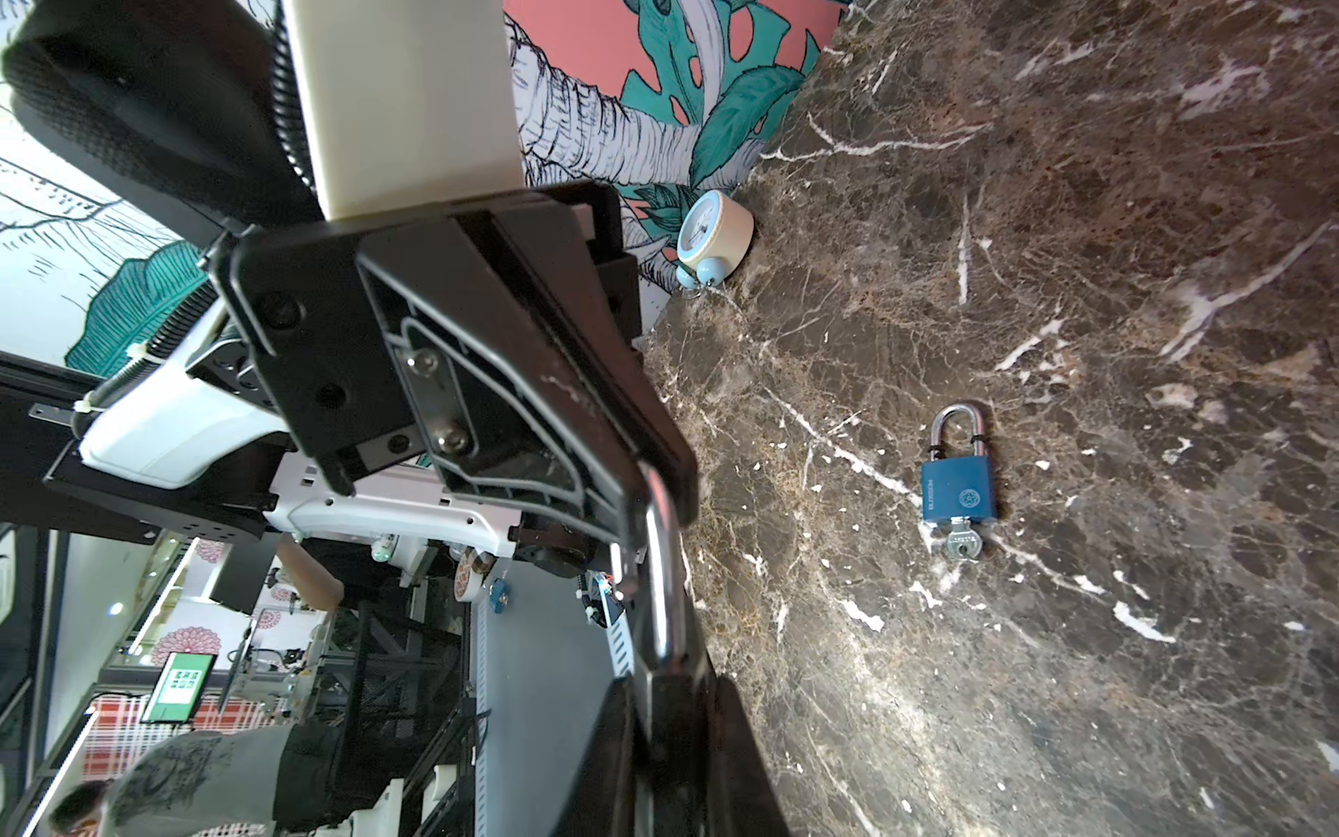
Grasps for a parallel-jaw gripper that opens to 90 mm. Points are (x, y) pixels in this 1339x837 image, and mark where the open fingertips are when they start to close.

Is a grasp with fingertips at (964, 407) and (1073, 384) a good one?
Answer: No

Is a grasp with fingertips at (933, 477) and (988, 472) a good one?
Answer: No

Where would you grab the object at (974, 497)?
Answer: [[912, 475], [1021, 480]]

